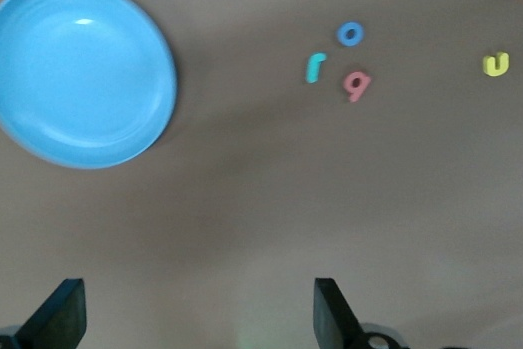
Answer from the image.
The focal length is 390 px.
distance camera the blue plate ~16.3 inches
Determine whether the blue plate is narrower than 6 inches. No
